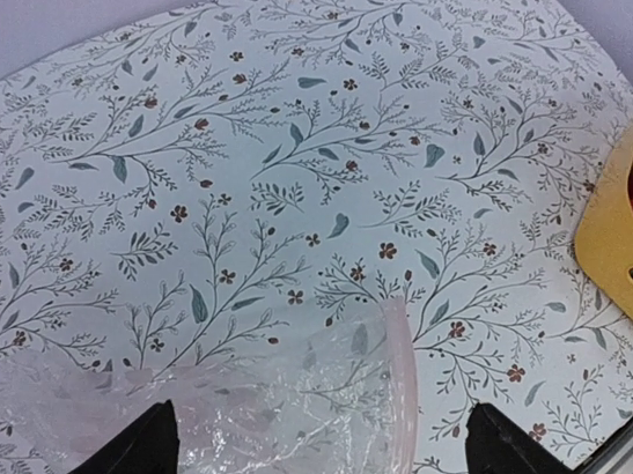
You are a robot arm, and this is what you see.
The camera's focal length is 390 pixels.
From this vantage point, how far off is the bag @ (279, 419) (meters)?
0.298 meters
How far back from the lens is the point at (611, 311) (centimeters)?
34.1 centimeters
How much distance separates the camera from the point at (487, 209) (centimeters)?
37.6 centimeters
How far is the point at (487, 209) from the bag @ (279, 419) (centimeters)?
28.1 centimeters
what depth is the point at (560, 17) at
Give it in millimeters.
527 millimeters
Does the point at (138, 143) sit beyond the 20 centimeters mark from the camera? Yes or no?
yes
